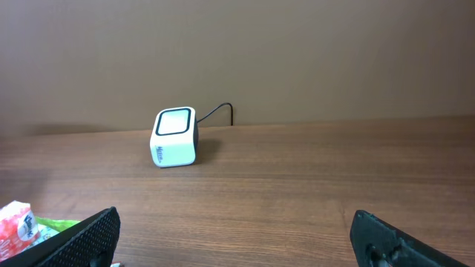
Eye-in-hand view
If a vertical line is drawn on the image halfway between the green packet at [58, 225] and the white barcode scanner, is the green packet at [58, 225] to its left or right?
left

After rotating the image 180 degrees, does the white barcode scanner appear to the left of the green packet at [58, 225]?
yes

